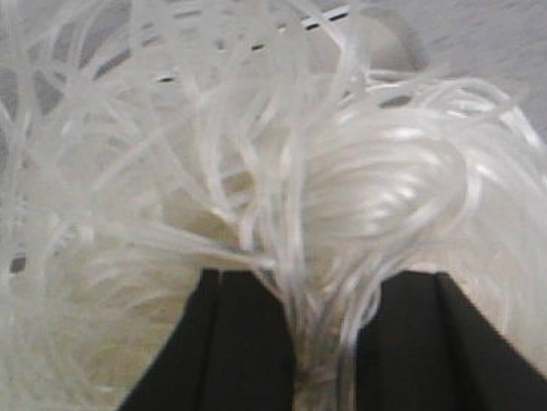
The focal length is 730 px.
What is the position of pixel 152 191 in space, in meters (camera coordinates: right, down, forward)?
(-0.024, -0.003, 0.147)

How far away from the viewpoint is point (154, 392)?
0.281 ft

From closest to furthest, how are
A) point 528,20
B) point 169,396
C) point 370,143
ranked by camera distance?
1. point 169,396
2. point 370,143
3. point 528,20

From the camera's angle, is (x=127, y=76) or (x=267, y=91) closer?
(x=267, y=91)

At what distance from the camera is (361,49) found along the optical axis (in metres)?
0.320

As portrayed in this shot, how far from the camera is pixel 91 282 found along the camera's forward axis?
14.6cm

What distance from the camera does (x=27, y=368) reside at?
0.503ft

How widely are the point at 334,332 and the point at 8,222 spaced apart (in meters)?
0.110

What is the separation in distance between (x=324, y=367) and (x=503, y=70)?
0.856ft

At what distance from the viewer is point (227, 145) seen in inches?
5.67

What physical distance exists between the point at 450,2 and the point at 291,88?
0.743 ft

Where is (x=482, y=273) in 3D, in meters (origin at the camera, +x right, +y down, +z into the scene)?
(0.043, 0.014, 0.148)

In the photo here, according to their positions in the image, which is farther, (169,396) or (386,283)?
(386,283)

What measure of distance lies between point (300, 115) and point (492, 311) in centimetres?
5.7

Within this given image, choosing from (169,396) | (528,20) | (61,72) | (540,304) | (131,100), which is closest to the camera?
(169,396)

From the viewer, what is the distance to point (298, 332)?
0.113m

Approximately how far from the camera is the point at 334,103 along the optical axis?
0.460 ft

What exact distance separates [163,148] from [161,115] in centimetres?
2.0

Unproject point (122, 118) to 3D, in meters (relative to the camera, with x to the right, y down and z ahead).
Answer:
(-0.034, -0.020, 0.166)

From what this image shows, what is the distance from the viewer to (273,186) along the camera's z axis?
0.435 feet

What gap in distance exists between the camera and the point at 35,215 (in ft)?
0.524

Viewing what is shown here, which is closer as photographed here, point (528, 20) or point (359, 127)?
point (359, 127)

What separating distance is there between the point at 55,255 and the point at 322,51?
0.195 metres
